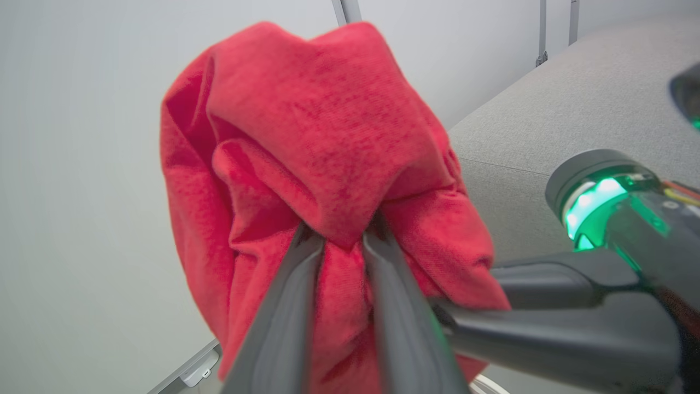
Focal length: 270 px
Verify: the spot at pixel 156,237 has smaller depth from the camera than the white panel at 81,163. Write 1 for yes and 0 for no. 0
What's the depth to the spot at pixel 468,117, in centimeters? 62.1
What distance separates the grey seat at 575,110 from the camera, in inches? 18.0
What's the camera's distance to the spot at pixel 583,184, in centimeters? 11.0
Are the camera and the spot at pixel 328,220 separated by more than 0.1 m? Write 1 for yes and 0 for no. 0
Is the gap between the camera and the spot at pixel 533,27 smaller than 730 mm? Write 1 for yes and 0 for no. 0
